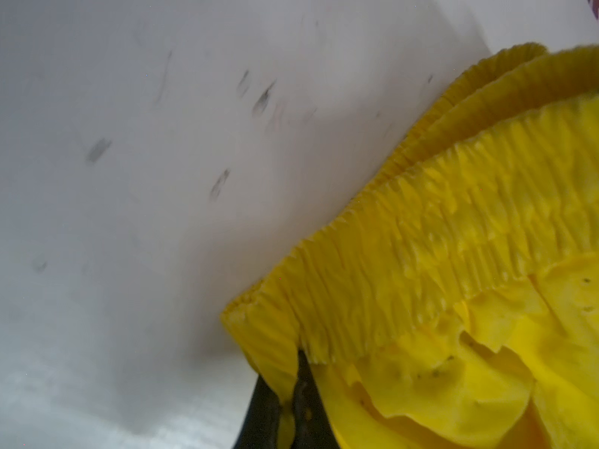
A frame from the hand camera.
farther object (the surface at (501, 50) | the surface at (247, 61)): the surface at (501, 50)
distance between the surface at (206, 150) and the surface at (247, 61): 0.034 m
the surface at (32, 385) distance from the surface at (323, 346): 0.090 m
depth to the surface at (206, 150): 0.085 m
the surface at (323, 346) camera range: 0.092 m
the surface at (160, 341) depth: 0.083 m
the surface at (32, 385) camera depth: 0.070 m
